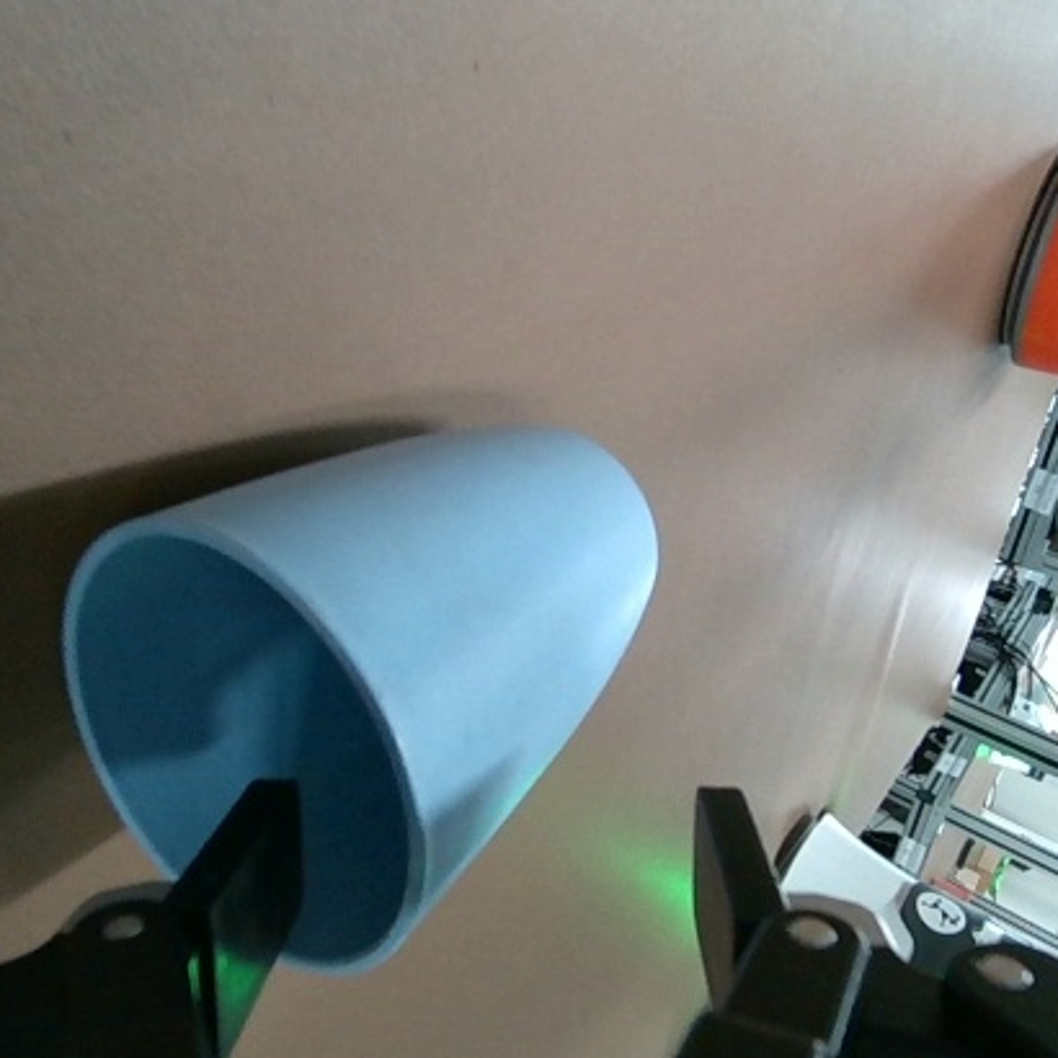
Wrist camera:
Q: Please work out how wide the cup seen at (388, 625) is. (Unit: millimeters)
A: 100 mm
